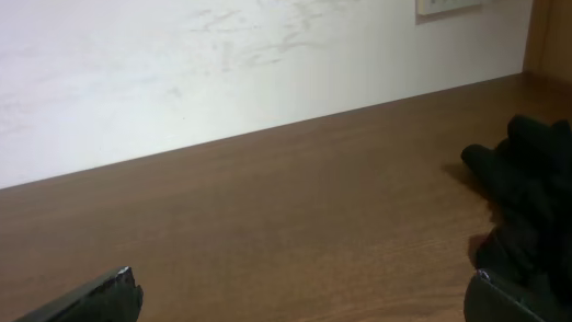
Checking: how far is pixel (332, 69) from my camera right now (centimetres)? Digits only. 60.5
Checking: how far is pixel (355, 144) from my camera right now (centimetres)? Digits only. 52.8
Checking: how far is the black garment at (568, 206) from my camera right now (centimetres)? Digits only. 28.3
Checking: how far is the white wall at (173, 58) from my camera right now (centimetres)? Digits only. 55.9
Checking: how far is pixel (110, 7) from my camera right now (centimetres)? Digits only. 51.4
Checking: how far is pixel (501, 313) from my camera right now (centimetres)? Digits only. 7.8
